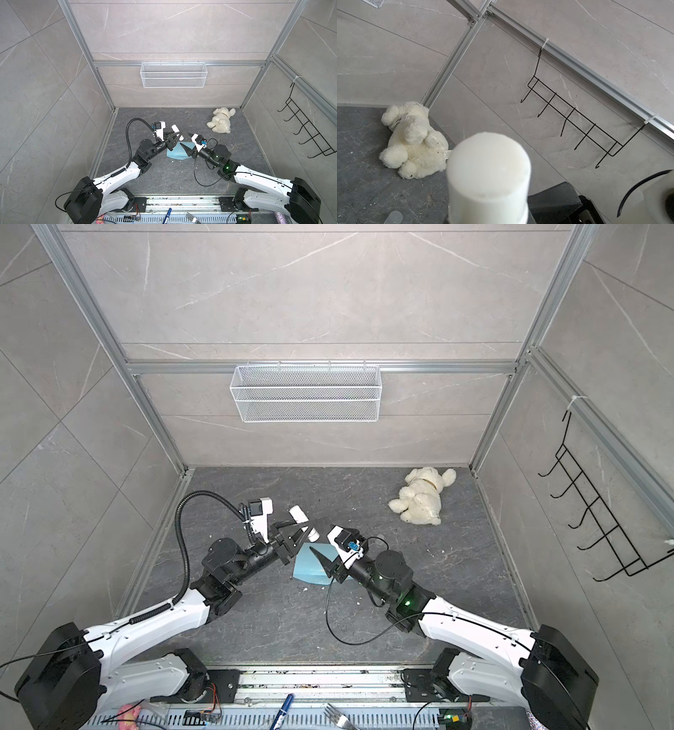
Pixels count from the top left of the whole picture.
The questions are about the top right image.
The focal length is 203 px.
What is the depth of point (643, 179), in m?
0.585
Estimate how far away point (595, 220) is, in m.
0.164
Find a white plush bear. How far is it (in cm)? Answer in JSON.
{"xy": [412, 140], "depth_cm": 47.0}
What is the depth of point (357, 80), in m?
0.587
